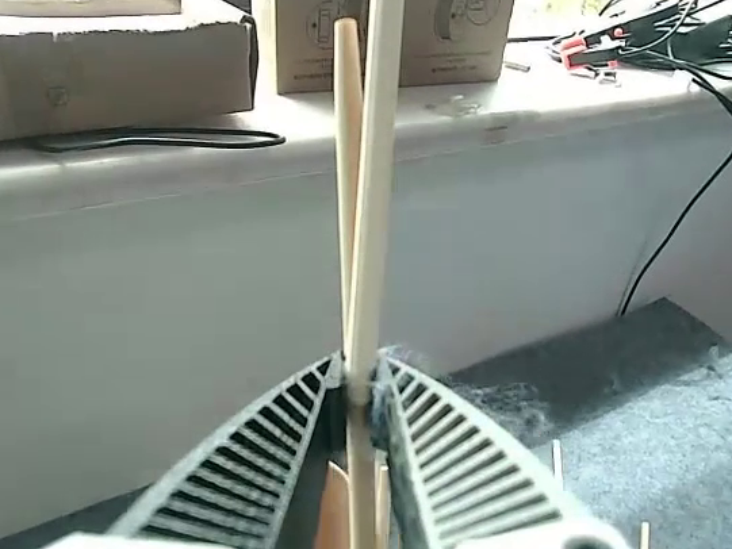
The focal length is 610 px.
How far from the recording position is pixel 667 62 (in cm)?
53.4

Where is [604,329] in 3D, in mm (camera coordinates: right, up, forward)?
(253, -58, 642)

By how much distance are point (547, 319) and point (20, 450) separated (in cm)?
46.2

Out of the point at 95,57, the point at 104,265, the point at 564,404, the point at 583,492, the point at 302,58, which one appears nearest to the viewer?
the point at 95,57

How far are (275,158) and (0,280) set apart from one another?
0.159 m

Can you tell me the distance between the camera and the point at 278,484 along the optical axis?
0.308 ft

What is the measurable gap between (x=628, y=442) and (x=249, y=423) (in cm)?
48.5

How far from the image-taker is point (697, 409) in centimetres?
54.5

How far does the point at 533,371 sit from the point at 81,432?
0.390m

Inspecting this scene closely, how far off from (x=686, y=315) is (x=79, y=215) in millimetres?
612

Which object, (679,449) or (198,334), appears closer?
(198,334)

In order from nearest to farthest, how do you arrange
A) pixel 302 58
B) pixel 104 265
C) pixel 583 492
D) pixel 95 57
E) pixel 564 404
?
pixel 95 57 → pixel 104 265 → pixel 302 58 → pixel 583 492 → pixel 564 404

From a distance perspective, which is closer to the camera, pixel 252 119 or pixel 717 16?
pixel 252 119

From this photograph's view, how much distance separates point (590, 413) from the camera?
539mm

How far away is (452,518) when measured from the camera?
8.4cm

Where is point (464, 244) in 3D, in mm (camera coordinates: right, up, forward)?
(81, 25, 500)

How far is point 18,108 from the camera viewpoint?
30.0 centimetres

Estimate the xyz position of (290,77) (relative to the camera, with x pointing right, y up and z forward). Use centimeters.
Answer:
(-5.0, 13.1, 41.0)

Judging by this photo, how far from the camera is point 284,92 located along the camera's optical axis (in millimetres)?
416

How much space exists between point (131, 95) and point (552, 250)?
38.7 cm

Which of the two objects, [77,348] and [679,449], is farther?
[679,449]

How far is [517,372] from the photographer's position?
0.581m

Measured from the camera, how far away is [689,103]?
20.13 inches
